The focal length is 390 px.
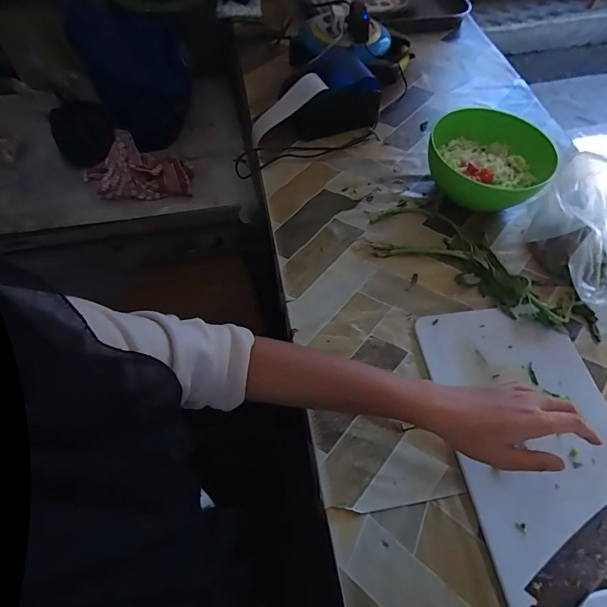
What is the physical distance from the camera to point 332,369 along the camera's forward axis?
0.368m

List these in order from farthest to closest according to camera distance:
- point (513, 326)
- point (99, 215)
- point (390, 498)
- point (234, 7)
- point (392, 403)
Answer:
point (234, 7) > point (99, 215) > point (513, 326) > point (390, 498) > point (392, 403)

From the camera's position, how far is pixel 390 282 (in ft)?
1.838

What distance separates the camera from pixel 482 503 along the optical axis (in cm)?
41.6

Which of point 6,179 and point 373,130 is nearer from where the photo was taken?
point 373,130

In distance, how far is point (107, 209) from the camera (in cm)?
85.4

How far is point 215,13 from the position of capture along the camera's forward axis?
91.4 centimetres

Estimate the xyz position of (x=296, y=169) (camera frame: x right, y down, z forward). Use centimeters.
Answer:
(-1.2, -23.1, 67.8)

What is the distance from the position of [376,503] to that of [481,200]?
0.449 metres

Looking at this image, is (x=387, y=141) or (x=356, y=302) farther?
(x=387, y=141)

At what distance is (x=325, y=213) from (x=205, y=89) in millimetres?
621

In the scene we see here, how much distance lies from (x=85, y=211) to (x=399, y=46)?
2.457ft

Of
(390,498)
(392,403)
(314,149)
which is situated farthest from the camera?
(314,149)

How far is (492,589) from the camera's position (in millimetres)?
373

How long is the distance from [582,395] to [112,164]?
0.976 meters

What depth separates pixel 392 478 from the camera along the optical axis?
0.428 m

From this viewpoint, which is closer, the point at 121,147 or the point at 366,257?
the point at 366,257

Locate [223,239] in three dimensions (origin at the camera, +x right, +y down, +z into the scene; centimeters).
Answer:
(-18.6, -14.8, 91.7)

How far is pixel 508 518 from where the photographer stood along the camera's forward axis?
408 mm

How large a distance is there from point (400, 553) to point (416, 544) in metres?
0.020

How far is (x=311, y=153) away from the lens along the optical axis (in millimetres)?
700

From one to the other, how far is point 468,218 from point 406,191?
109mm

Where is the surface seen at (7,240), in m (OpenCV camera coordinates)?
(-0.630, -0.135, 0.839)
